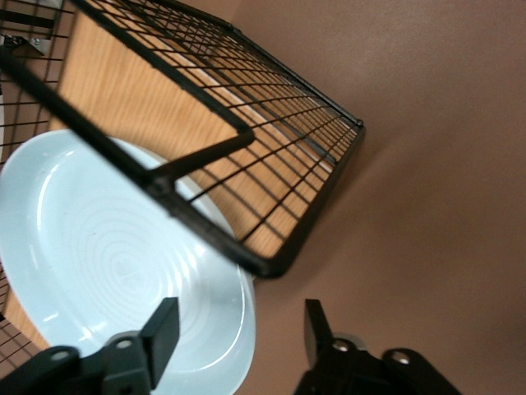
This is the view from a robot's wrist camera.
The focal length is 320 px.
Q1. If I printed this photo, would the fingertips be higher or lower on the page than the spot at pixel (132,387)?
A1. In the photo, the fingertips appear higher than the spot at pixel (132,387).

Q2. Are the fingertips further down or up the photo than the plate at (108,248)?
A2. The fingertips are further down in the photo.

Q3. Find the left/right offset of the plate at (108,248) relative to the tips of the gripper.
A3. It's 8.8cm to the left.

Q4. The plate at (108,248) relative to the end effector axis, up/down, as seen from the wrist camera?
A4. Jog 2.5cm up.

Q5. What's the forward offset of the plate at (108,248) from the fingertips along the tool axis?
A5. I'd say 3.9cm.

